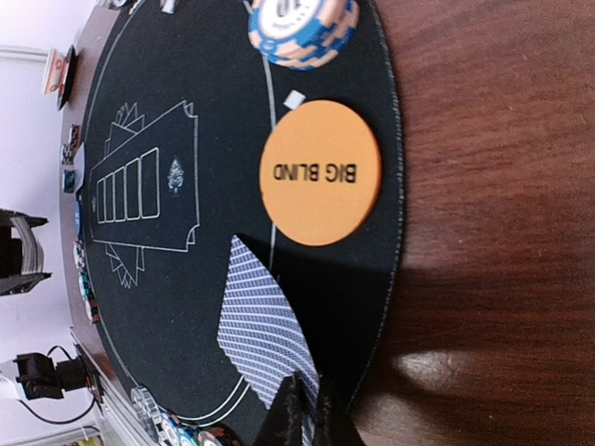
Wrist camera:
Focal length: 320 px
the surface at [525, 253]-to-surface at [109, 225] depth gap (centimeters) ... 20
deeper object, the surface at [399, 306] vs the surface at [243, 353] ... surface at [243, 353]
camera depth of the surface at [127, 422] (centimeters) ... 34
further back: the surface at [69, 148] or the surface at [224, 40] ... surface at [69, 148]
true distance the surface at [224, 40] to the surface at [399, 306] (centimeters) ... 15
